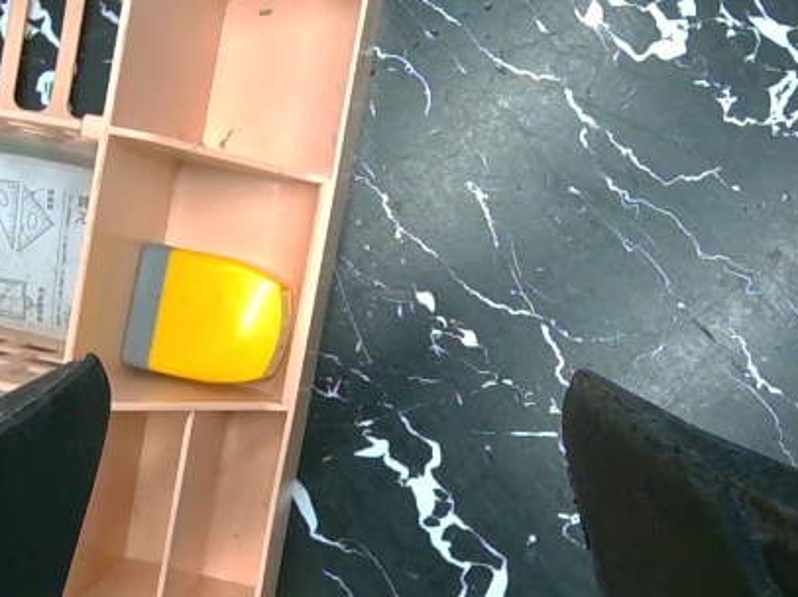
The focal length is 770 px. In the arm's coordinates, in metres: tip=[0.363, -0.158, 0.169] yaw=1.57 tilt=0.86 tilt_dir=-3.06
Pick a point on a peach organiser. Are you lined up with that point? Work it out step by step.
Peach organiser: pixel (258, 28)
Going straight down, the gripper lands at: (372, 331)
Offset right in the picture ≈ -0.045 m
Offset up in the picture ≈ 0.118 m
Picture right, in the arm's axes = (cos(yaw), sin(yaw)) = (cos(1.57), sin(1.57)) = (0.001, 1.000)
Picture up, in the arm's axes = (-sin(yaw), cos(yaw)) = (-1.000, 0.001)
Move = offset right × picture right + offset up × picture up = -0.045 × (0.001, 1.000) + 0.118 × (-1.000, 0.001) = (-0.118, -0.045) m
Goal = tip + move = (0.363, -0.158) + (-0.118, -0.045) = (0.245, -0.203) m
Distance to move = √((-0.118)² + (-0.045)²) = 0.126 m
Lined up (within 0.02 m)? 0.126 ≥ 0.02, so no
